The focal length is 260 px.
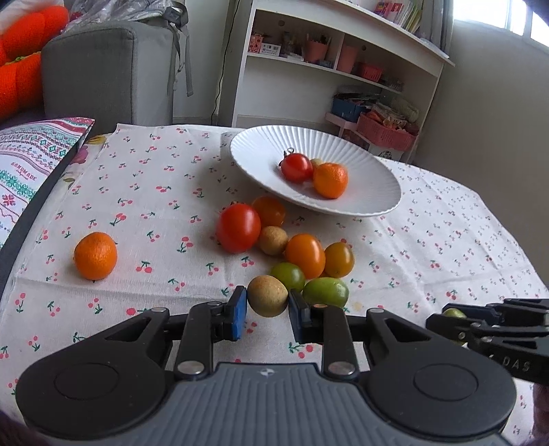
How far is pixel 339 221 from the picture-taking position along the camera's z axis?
280 mm

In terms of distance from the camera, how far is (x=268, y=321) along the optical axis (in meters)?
0.177

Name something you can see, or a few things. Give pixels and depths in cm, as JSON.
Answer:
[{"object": "orange citrus", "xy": [329, 180], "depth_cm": 27.8}, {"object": "white ribbed ceramic plate", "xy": [370, 202], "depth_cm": 26.8}, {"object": "green oval tomato", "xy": [325, 292], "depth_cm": 17.8}, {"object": "large red tomato", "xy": [238, 227], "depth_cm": 20.3}, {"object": "orange oval tomato", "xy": [305, 256], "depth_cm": 20.0}, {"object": "small round tan-brown fruit", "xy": [268, 296], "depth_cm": 14.0}]

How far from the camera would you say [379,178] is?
1.015 feet

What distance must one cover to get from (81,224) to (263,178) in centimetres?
19.8

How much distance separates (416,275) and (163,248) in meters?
0.254

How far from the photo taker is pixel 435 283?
0.770 ft

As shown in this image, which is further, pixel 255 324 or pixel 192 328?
pixel 255 324

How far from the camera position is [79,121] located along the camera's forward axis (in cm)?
29.3

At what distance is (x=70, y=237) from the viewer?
19.1 centimetres

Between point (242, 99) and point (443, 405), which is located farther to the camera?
point (242, 99)

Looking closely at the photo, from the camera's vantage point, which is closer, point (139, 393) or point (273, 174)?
point (139, 393)

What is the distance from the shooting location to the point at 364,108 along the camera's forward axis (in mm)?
1156

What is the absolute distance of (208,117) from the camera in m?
1.161

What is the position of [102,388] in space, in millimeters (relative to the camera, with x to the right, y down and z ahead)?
(-40, 38, 45)

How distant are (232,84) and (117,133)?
66.3 centimetres

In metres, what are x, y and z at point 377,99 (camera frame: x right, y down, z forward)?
(0.617, -0.755, 1.185)

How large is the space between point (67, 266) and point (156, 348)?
6.48 inches
